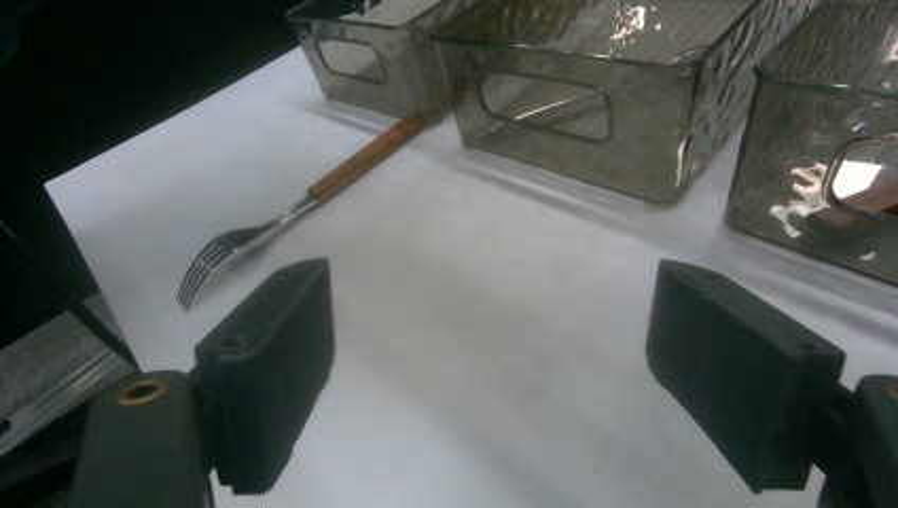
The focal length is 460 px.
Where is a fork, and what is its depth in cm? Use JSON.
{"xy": [231, 244], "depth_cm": 28.1}
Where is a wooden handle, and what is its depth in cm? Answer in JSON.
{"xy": [403, 132], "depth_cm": 33.6}
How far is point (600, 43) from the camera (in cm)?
37.3
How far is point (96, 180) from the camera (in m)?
0.420
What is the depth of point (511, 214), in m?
0.261
